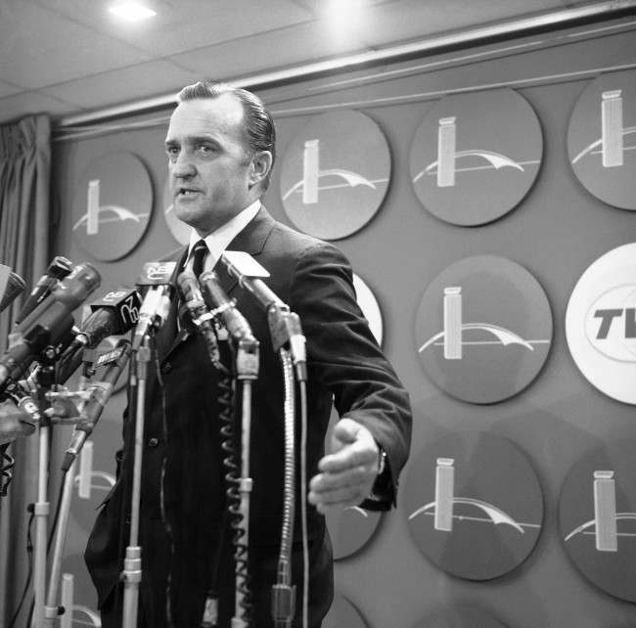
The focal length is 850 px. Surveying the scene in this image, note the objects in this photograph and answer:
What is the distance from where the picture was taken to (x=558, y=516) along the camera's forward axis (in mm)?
2488

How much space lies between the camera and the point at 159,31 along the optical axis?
284cm

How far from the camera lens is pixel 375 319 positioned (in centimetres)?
287

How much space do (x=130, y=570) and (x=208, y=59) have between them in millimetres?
2372

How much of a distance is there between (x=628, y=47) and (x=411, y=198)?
0.80 m

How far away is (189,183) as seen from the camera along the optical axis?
4.83 feet

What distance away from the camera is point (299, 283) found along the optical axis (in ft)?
4.68

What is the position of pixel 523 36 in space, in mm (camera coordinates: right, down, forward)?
(648, -872, 2666)

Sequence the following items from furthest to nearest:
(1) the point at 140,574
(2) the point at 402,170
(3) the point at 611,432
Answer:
(2) the point at 402,170
(3) the point at 611,432
(1) the point at 140,574

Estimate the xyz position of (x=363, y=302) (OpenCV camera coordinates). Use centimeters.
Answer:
(16, -4, 290)

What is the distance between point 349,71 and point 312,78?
156mm

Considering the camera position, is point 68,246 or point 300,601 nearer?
point 300,601

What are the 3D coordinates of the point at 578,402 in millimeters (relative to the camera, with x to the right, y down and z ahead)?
(766, 260, 2492)

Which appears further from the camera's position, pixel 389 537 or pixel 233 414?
pixel 389 537

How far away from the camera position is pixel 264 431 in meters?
1.39

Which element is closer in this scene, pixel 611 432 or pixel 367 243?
pixel 611 432

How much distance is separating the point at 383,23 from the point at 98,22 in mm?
934

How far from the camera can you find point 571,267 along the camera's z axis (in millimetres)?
2537

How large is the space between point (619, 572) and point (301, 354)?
67.8 inches

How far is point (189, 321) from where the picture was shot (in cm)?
140

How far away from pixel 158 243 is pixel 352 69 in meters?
1.06

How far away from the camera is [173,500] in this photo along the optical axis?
1377mm

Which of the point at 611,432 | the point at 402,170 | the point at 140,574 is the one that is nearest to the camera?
the point at 140,574
